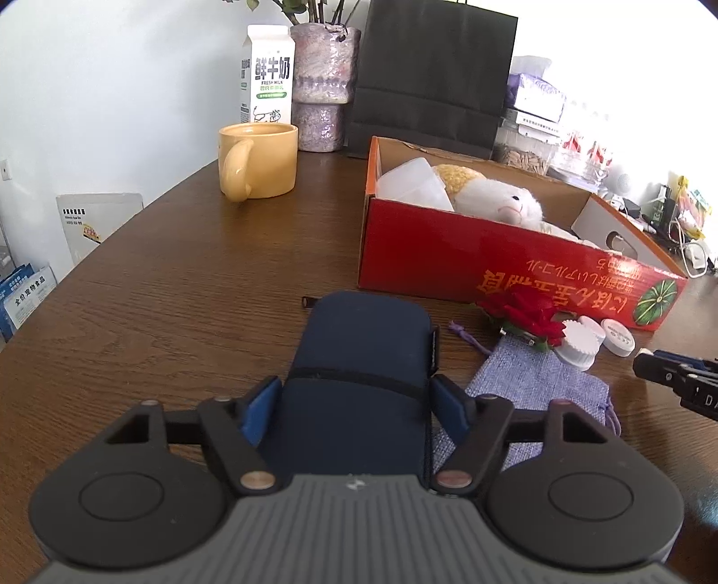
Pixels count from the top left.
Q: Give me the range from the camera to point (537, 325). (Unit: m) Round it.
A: ~0.19 metres
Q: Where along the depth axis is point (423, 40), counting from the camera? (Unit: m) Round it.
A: ~0.42 metres
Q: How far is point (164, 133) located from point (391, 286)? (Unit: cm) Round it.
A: ~74 centimetres
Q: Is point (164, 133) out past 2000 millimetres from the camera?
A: nope
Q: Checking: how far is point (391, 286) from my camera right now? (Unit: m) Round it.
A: ~0.24 metres
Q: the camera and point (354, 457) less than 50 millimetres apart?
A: nope
